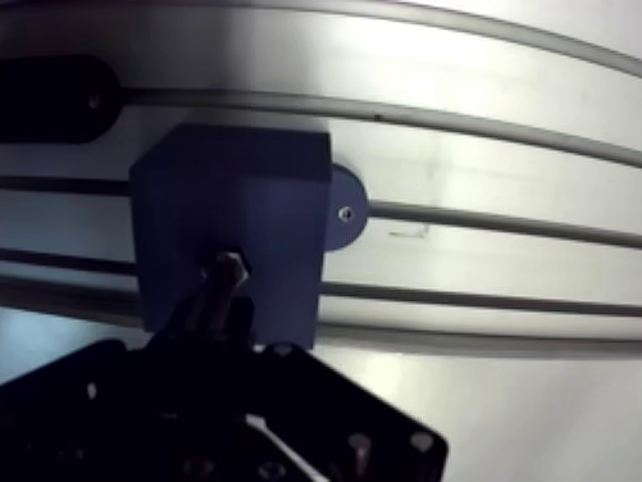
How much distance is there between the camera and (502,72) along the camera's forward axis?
0.21m

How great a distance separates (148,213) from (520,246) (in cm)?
19.3

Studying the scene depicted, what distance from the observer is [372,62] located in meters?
0.21

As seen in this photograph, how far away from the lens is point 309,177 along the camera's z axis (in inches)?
6.73

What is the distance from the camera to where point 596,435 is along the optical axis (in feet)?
1.04

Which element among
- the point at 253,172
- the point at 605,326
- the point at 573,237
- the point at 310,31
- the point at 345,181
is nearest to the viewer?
the point at 253,172

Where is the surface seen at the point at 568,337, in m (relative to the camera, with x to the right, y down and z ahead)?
(0.161, 0.062, 0.287)

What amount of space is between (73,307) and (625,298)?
0.35 m

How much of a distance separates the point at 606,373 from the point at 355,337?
18.0cm

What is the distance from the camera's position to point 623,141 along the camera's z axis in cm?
22.6

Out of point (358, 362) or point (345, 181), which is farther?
point (358, 362)

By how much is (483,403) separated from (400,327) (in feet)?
0.27

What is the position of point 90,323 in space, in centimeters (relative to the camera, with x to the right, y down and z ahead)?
(-13.9, 4.9, 27.0)

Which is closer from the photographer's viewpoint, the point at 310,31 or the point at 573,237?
the point at 310,31

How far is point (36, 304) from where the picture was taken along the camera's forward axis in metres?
0.27

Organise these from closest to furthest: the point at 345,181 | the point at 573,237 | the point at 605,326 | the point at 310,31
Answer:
the point at 310,31 < the point at 345,181 < the point at 573,237 < the point at 605,326

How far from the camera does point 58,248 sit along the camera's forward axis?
10.25 inches

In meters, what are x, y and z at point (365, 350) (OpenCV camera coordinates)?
(0.026, 0.063, 0.277)

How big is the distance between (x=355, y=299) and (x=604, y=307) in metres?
0.17

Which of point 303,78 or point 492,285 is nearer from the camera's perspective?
point 303,78

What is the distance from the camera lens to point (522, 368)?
283 millimetres

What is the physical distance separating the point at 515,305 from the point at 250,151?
0.605ft

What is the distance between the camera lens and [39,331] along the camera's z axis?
27.6 cm
